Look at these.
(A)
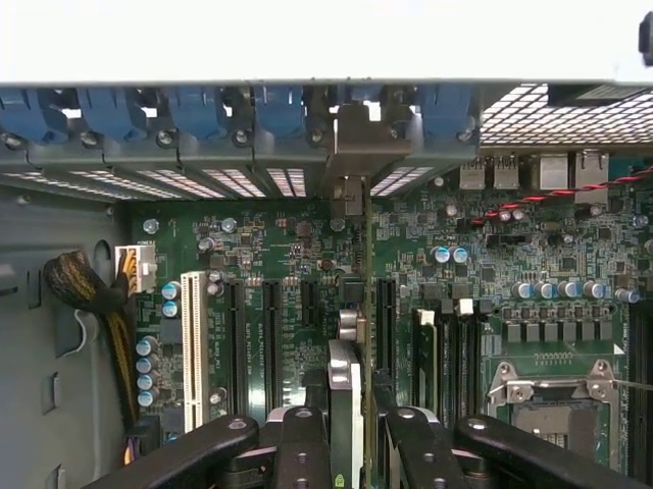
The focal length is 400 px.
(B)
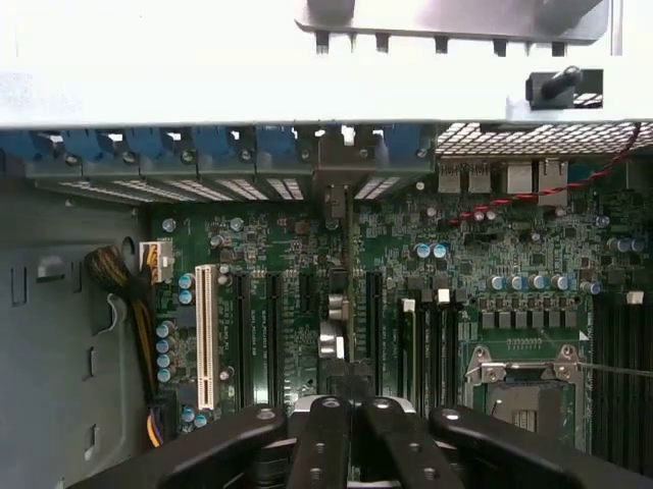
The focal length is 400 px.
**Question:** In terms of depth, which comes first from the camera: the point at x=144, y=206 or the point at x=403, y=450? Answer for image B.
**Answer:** point at x=403, y=450

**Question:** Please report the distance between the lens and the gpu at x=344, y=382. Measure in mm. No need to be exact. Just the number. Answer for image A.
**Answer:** 131

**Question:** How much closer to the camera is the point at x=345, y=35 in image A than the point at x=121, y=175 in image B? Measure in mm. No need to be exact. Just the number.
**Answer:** 73

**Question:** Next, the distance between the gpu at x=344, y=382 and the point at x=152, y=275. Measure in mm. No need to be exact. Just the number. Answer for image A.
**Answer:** 128

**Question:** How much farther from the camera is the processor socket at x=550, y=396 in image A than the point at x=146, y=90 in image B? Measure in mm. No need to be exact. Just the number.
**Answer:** 125

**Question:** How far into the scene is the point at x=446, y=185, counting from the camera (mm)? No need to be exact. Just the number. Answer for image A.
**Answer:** 217

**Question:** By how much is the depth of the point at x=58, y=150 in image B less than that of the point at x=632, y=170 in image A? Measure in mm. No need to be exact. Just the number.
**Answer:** 82

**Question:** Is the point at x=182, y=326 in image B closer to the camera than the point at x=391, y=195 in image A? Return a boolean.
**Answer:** false

